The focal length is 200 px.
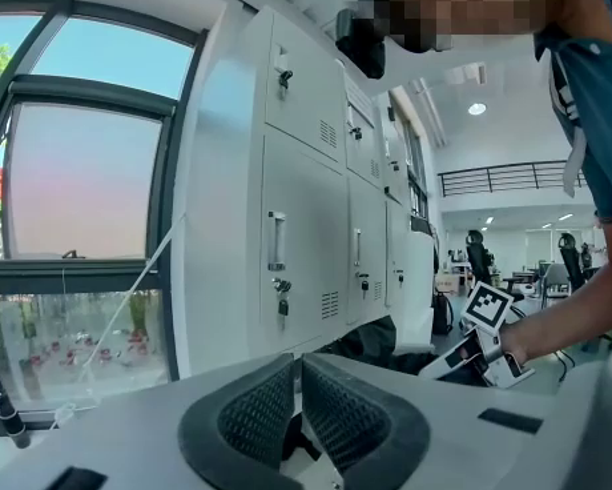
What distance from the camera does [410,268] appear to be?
1051 millimetres

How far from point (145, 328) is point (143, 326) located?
0.01 metres

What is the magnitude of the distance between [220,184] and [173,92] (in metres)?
1.02

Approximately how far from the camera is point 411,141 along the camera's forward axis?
493.2cm

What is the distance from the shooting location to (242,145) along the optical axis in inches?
14.04

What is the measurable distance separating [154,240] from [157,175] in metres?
0.33

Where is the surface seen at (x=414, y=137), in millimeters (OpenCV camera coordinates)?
(3180, -3155, 5194)

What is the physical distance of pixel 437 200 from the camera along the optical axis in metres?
5.26

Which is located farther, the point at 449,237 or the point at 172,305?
the point at 449,237

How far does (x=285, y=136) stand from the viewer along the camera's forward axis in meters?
0.41

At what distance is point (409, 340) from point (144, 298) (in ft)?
4.56

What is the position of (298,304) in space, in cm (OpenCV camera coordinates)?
(-1.5, 12.7, 41.7)

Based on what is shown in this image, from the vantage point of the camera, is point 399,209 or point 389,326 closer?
point 389,326

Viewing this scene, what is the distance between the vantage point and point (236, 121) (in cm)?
38.9

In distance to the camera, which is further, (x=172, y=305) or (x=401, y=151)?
(x=401, y=151)

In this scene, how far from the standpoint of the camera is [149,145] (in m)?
0.83

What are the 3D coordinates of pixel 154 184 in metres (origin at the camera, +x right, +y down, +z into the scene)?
(-0.738, -0.311, 0.824)

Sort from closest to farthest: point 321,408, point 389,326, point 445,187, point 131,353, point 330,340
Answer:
point 321,408, point 389,326, point 330,340, point 131,353, point 445,187

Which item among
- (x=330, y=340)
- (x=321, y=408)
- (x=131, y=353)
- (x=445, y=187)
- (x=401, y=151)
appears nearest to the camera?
(x=321, y=408)

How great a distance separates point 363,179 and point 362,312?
1.470 feet

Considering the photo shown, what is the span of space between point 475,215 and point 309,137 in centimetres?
696.0

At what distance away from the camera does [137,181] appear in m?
0.81

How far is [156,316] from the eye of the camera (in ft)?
2.69
